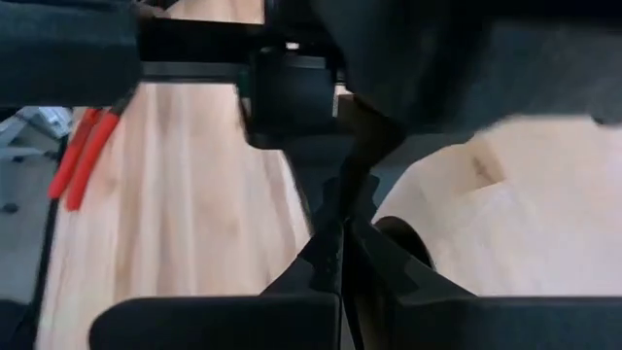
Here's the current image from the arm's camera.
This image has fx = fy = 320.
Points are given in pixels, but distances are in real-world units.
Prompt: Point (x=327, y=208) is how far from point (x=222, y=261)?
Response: 14.5 centimetres

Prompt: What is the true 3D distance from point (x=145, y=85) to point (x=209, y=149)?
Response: 14.8 centimetres

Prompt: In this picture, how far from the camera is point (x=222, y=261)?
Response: 22.7 centimetres

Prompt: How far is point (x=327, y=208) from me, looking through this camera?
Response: 11.2 centimetres

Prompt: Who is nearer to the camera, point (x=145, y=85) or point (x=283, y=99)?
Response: point (x=283, y=99)

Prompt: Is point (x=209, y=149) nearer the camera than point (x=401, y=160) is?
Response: nope

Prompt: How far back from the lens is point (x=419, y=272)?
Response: 6.7 centimetres

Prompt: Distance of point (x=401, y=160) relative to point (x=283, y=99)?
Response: 4.3 centimetres

